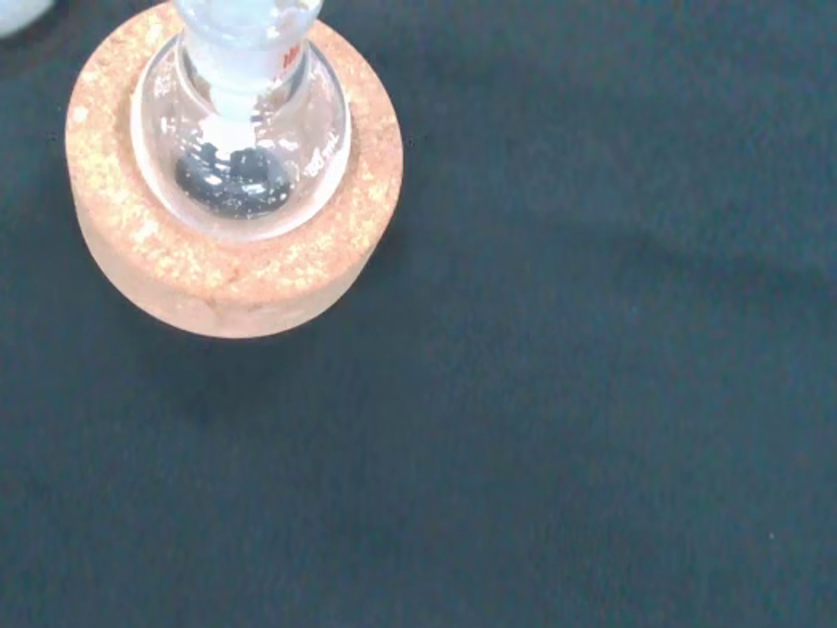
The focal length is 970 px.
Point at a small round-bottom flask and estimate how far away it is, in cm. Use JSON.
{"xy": [240, 112], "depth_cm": 20.3}
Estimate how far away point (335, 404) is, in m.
0.247
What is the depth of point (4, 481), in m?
0.227
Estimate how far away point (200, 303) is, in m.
0.223
